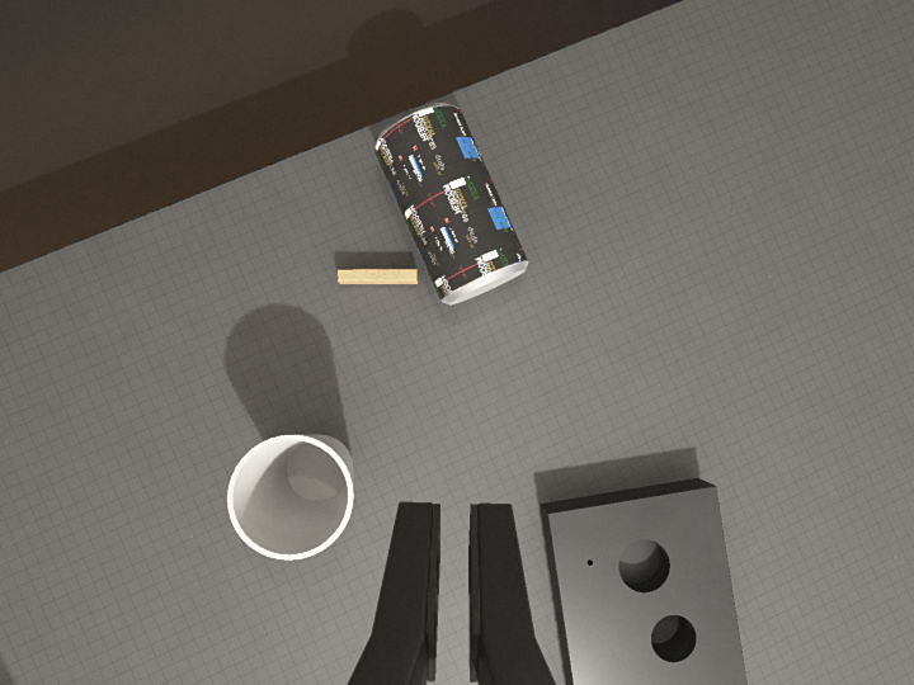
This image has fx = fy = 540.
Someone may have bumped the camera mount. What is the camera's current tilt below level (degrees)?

86

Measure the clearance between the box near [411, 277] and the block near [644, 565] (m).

0.189

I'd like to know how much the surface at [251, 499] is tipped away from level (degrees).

82

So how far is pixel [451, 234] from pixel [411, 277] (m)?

0.058

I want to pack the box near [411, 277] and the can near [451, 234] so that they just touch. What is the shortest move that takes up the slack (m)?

0.009

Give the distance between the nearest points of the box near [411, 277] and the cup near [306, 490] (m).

0.109

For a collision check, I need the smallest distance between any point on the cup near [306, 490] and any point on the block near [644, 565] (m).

0.136

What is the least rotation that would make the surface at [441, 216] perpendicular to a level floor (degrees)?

66

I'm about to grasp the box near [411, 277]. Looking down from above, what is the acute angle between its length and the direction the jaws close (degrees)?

2

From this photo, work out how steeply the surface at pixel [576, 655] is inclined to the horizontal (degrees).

1

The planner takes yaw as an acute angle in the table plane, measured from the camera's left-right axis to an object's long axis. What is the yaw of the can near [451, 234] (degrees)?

66

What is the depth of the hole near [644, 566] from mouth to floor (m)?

0.017

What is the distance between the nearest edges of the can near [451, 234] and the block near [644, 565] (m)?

0.162

